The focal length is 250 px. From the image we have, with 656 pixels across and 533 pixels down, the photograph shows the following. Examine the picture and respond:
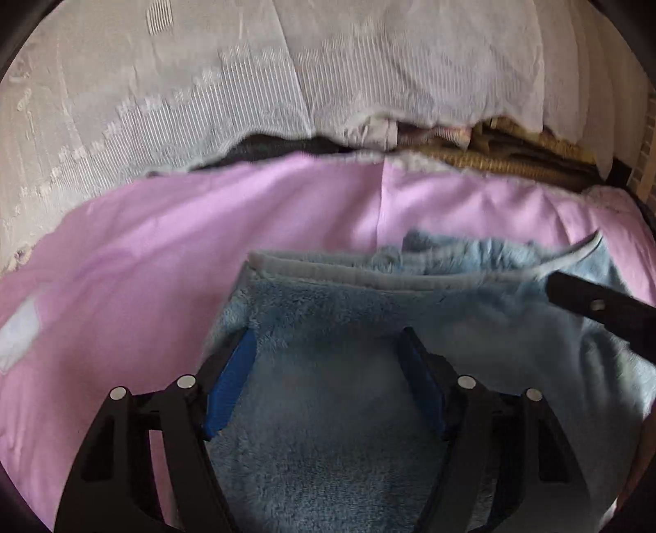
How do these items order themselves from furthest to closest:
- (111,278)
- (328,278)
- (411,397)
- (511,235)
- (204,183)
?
(204,183), (511,235), (111,278), (328,278), (411,397)

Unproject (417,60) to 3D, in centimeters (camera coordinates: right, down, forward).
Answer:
(14.6, -33.1, 27.9)

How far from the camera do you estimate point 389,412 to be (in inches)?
3.46

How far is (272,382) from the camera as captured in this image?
0.320ft

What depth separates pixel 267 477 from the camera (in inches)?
2.73

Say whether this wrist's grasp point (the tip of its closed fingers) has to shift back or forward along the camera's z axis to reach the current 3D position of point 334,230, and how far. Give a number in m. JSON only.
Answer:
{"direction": "forward", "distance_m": 0.095}

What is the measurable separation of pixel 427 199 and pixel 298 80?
296mm

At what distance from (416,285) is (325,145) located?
36.6cm

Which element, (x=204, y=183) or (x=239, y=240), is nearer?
(x=239, y=240)

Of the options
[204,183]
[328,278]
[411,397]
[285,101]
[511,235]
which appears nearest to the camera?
[411,397]

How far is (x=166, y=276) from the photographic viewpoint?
0.19 meters

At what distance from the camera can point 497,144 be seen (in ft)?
1.21

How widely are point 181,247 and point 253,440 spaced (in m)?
0.20

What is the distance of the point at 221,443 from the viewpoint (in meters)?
0.08

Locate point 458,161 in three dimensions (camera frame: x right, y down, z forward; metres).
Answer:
(0.236, -0.191, 0.377)

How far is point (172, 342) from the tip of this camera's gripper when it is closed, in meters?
0.11

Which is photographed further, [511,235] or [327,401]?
[511,235]

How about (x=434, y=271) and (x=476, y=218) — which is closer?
(x=434, y=271)

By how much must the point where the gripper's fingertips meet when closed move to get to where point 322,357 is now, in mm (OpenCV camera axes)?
(-1, 4, -25)

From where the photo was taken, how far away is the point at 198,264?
8.11 inches

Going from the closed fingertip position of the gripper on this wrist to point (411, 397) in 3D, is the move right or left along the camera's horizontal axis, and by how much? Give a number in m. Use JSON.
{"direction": "right", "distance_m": 0.035}

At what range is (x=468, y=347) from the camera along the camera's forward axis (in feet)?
0.34

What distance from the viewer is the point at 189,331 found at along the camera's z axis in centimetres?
15.6

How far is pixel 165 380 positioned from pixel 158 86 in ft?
1.53

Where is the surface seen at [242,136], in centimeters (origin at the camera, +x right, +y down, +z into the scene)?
(-14.7, -23.1, 38.1)

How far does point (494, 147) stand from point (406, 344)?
0.49 m

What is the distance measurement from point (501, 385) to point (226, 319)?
0.13m
